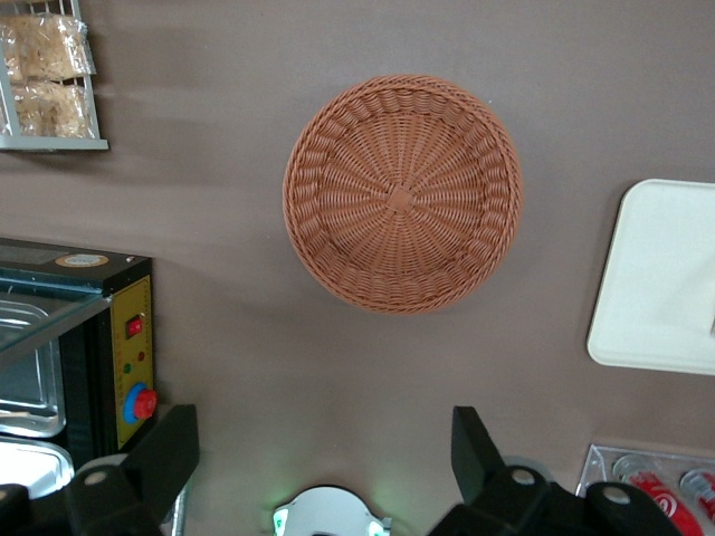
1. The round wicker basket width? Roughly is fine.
Around 11 inches, I'd say.
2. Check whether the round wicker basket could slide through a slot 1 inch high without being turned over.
nope
